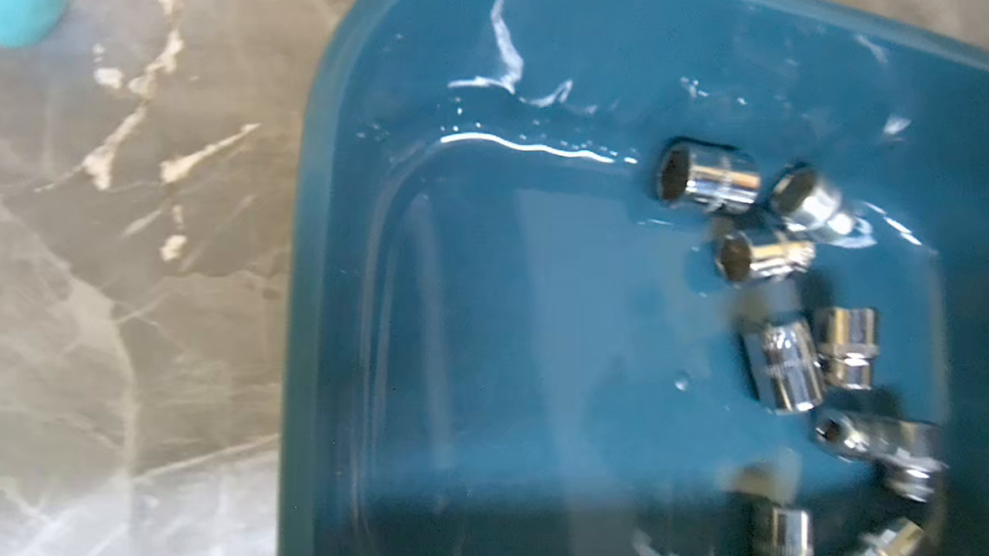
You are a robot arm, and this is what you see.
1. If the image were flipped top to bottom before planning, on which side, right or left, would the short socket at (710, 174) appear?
right
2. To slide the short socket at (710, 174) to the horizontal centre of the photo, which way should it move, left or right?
left
